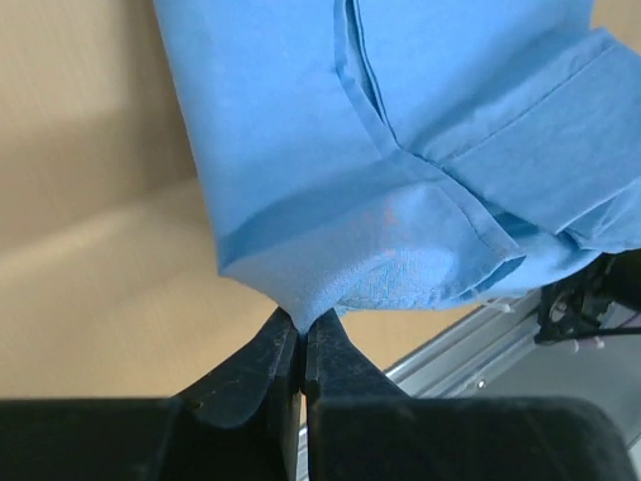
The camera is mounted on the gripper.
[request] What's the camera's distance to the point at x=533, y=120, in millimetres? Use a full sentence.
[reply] The point at x=533, y=120 lies at roughly 234 mm from the camera.
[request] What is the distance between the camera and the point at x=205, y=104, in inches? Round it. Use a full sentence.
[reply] From the viewpoint of this photo, the point at x=205, y=104 is 7 in away.
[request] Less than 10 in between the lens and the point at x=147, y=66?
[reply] Yes.
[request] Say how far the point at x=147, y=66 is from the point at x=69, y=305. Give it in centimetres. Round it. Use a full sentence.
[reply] The vector from the point at x=147, y=66 to the point at x=69, y=305 has a length of 9 cm.
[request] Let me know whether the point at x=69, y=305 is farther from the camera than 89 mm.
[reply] Yes.
